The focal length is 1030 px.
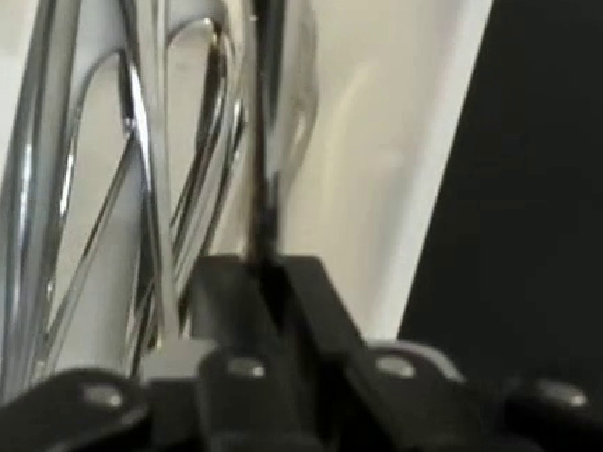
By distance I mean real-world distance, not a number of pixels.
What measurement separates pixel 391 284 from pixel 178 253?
0.05 meters

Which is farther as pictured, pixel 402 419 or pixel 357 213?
pixel 357 213

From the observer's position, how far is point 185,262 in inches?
10.16

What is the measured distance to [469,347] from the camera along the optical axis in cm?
30.9

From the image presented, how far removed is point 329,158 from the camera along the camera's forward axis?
265 millimetres

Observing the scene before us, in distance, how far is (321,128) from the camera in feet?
0.87

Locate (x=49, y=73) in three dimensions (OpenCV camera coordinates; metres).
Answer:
(-0.056, -0.034, 0.224)

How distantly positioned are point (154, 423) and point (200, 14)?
0.485 ft

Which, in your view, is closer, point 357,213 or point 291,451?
point 291,451

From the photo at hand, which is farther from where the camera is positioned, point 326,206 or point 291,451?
point 326,206

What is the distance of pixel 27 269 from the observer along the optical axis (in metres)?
0.23

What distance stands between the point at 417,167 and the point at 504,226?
0.210 feet

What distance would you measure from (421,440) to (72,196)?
5.78 inches

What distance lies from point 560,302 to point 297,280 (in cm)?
17.6

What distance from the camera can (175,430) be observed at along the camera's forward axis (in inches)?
4.83

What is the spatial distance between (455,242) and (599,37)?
67 millimetres

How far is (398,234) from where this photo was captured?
0.823 ft

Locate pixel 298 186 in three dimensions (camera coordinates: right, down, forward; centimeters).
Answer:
(-0.1, -1.0, 27.0)

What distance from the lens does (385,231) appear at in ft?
0.83

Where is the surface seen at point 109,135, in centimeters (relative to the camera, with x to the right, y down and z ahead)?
(-4.6, -2.2, 24.2)

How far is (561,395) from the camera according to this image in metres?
0.13
